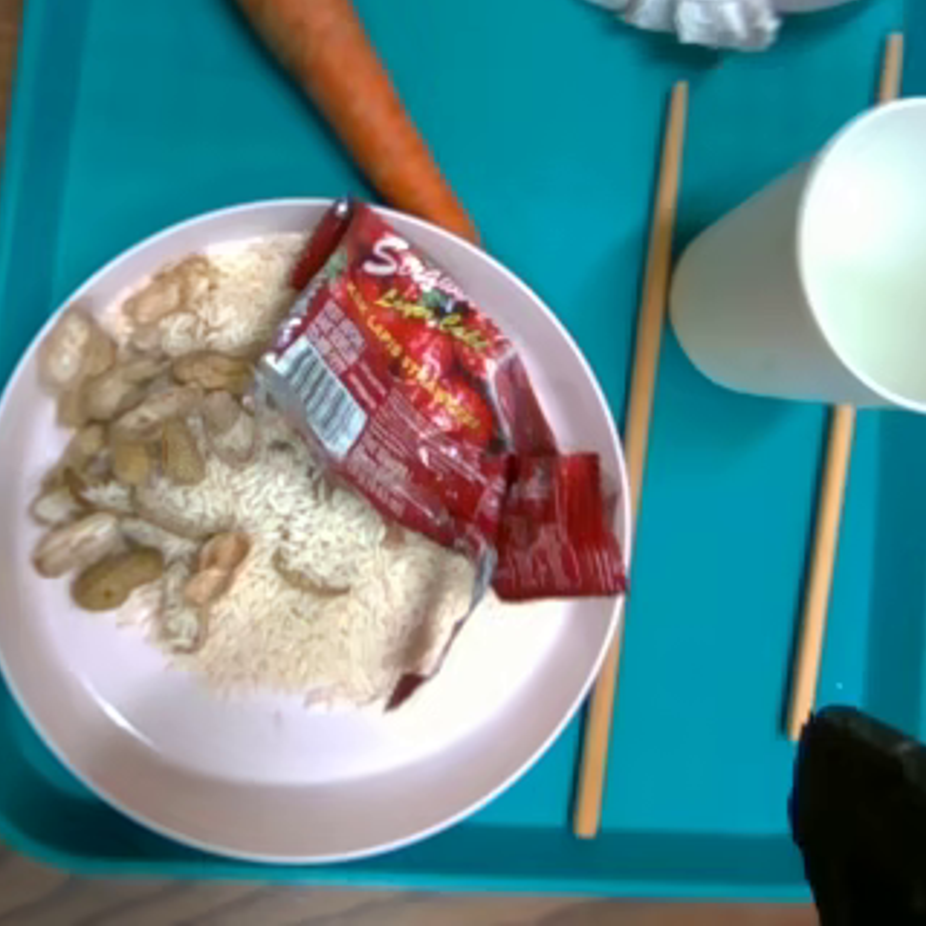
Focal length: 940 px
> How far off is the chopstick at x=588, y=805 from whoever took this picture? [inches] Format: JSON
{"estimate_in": 11.3}
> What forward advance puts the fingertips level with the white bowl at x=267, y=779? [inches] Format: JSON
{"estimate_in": 4.9}
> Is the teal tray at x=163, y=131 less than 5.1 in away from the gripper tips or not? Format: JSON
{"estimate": false}
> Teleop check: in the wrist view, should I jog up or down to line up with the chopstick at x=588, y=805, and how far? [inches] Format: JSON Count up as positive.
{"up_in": -6.5}
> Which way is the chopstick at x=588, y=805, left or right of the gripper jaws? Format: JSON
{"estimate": "right"}
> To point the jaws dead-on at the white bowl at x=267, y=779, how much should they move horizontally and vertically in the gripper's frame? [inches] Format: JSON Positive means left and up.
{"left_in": 0.9, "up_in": -5.6}
